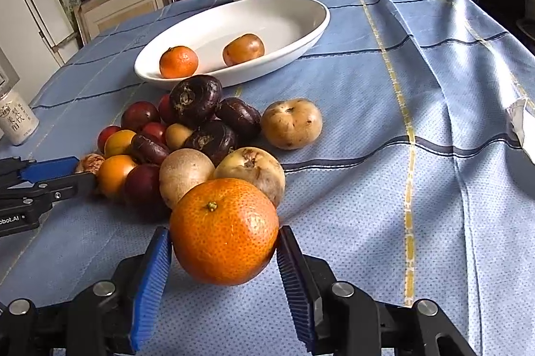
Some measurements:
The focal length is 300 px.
**Which half of the photo, right or left, would you crop off to get rid of the apple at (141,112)?**
left

**Should a centred tool travel away from or towards the left side of the frame to grab the blue checked cloth at (418,194)?**
away from

**Someone behind the camera is looking at the apple. Which way should they turn their head to see the orange-brown fruit at (224,224), left or right?**
right

**For a grab at the centre of this view, which way should the robot correct to get the blue checked cloth at (418,194), right or left?**
right

**If a flash went off at the camera, which object would its light reach last, the orange-brown fruit at (224,224) or the apple?**
the apple

